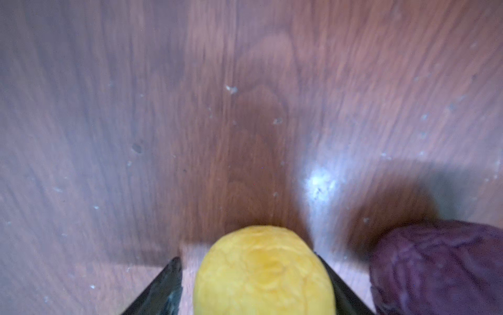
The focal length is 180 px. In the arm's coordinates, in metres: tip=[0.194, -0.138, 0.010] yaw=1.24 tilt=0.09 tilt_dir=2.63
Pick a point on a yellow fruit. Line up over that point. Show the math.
Yellow fruit: at (261, 273)
Where the gripper would land: (246, 260)
Offset right in the image ≈ 0.004 m
Offset up in the image ≈ 0.025 m, after correcting for the viewing angle (in raw pixels, the point is below the landing spot)
Image right, in the arm's axes = (cos(yaw), sin(yaw)) = (cos(1.24), sin(1.24)) = (0.325, 0.946)
Image up, in the arm's axes = (-sin(yaw), cos(yaw)) = (-0.946, 0.325)
Move = offset right × image right + offset up × image up = 0.004 × (0.325, 0.946) + 0.025 × (-0.946, 0.325) = (-0.022, 0.012) m
Target = tip + move = (0.194, -0.138) + (-0.022, 0.012) = (0.172, -0.126) m
Distance to move = √((-0.022)² + 0.012²) = 0.025 m
Lined up before the move (within 0.02 m)? 0.025 ≥ 0.02, so no
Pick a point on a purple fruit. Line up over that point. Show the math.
Purple fruit: at (437, 264)
Where the gripper would land: (246, 260)
Offset right in the image ≈ 0.071 m
Offset up in the image ≈ 0.025 m, after correcting for the viewing angle (in raw pixels, the point is below the landing spot)
Image right, in the arm's axes = (cos(yaw), sin(yaw)) = (cos(1.24), sin(1.24)) = (0.325, 0.946)
Image up, in the arm's axes = (-sin(yaw), cos(yaw)) = (-0.946, 0.325)
Move = offset right × image right + offset up × image up = 0.071 × (0.325, 0.946) + 0.025 × (-0.946, 0.325) = (-0.001, 0.075) m
Target = tip + move = (0.194, -0.138) + (-0.001, 0.075) = (0.193, -0.063) m
Distance to move = √((-0.001)² + 0.075²) = 0.075 m
Lined up before the move (within 0.02 m)? 0.075 ≥ 0.02, so no
